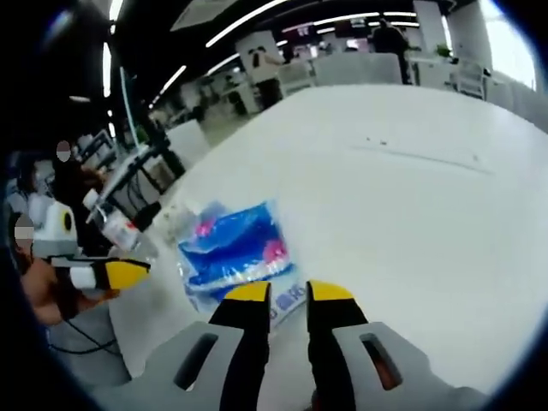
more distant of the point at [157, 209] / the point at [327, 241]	The point at [157, 209].
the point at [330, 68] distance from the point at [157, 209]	38.9 inches.
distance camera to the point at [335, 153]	12.2 inches.
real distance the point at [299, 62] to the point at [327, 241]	109.4 inches.
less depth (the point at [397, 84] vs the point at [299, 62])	The point at [397, 84].
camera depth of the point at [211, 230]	8.9 inches.
